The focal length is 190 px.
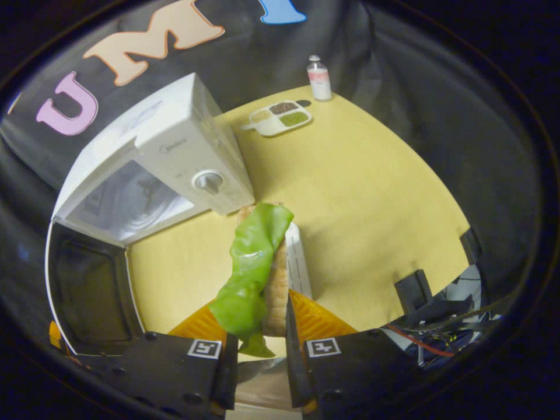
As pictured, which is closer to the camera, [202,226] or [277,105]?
[202,226]

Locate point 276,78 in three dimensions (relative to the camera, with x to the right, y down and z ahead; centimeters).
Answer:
(0.7, -49.7, 47.3)

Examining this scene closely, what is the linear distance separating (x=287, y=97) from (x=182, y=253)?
0.594 m

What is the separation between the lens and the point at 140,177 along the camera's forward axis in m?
0.415

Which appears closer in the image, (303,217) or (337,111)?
(303,217)

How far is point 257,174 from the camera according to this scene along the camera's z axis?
0.390 meters

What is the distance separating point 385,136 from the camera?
1.173 feet

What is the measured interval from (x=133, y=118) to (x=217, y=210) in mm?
254

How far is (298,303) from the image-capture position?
11.2 cm

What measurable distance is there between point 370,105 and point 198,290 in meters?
0.969

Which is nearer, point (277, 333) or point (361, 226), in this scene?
point (277, 333)

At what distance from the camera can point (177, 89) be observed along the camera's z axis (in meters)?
0.202

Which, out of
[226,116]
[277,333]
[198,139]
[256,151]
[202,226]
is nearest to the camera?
[277,333]

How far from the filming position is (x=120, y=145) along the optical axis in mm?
161

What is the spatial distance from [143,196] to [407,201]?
0.590m

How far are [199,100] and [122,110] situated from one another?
46.1cm

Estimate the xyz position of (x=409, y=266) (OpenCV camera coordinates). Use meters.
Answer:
(0.223, 0.103, 0.244)

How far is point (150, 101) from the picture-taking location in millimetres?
214

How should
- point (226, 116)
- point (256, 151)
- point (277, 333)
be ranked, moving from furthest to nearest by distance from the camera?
point (226, 116) → point (256, 151) → point (277, 333)

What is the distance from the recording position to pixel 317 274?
0.921 feet

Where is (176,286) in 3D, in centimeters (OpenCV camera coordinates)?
(-21.5, 18.5, 31.9)

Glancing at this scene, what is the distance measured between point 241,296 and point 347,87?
84.5cm

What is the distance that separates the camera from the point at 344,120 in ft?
1.335
